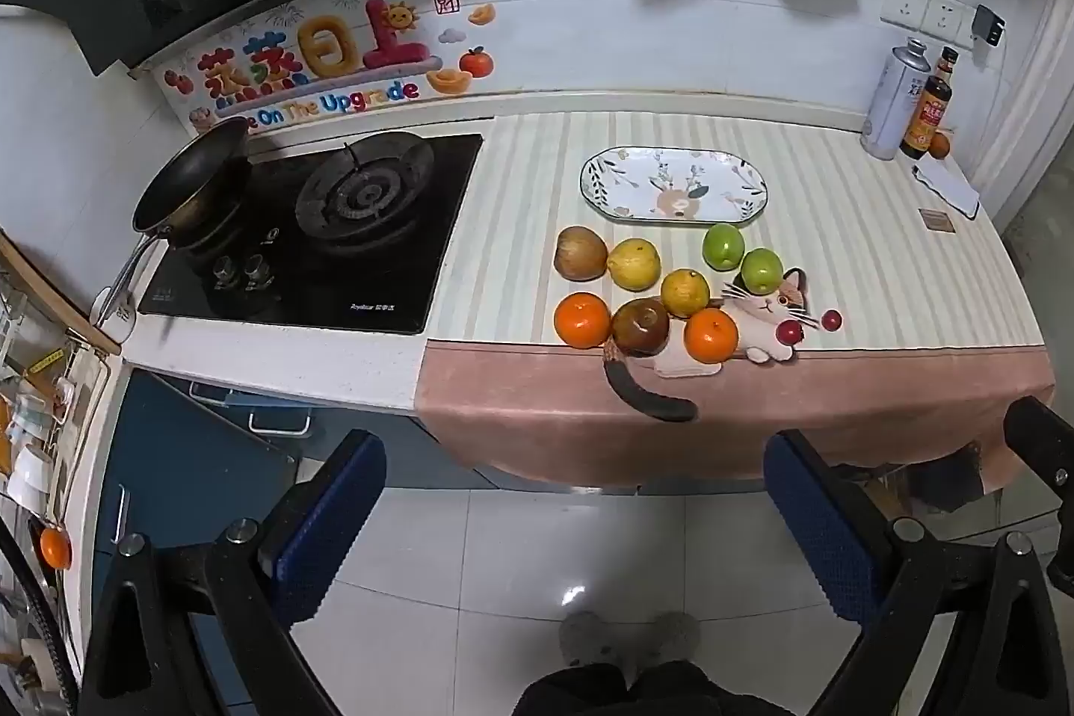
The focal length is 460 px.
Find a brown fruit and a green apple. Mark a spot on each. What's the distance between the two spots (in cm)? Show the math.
Brown fruit: at (580, 257), depth ≈ 55.7 cm
Green apple: at (721, 244), depth ≈ 56.0 cm
Gap in the image plane ≈ 18.1 cm
Depth gap = 56.0 − 55.7 = 0.3 cm
Total distance = √(gap in the image plane² + depth gap²) = √(18.1² + 0.3²) = 18.1 cm
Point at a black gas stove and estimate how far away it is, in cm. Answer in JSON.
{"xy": [335, 240], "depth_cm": 62.2}
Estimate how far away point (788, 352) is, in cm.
51.5
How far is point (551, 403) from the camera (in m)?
0.506
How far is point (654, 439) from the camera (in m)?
0.519
